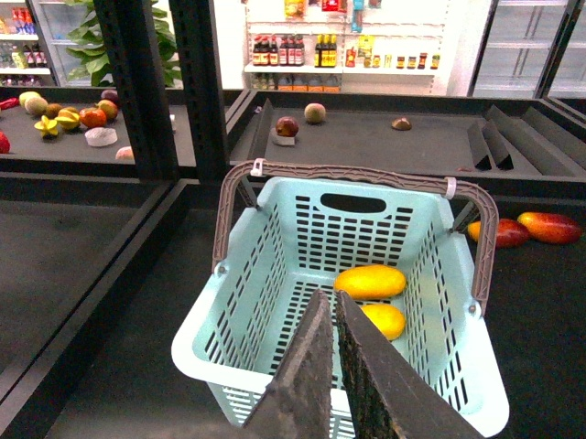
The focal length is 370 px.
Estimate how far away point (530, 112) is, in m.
1.416
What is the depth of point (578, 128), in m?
1.155
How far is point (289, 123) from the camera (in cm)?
128.0
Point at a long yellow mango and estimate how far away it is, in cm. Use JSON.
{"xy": [368, 283], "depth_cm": 59.8}
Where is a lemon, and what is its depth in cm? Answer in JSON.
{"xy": [384, 320], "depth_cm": 53.9}
